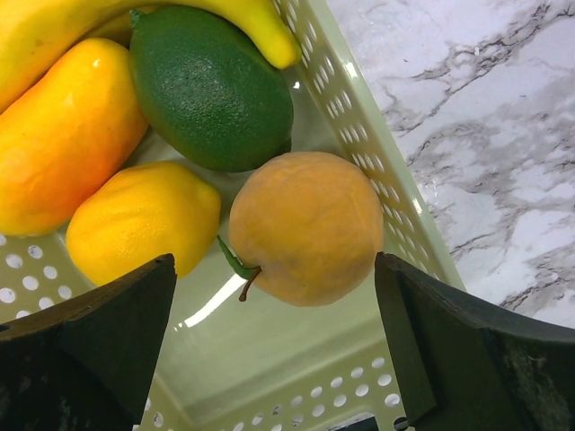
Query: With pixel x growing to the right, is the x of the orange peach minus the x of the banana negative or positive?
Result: Positive
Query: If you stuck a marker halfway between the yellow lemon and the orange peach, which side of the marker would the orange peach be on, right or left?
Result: Right
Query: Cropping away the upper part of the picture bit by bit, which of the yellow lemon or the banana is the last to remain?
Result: The yellow lemon
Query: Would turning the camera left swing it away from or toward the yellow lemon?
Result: Toward
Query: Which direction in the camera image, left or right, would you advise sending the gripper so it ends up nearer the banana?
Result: Left
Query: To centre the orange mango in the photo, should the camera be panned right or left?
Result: Left
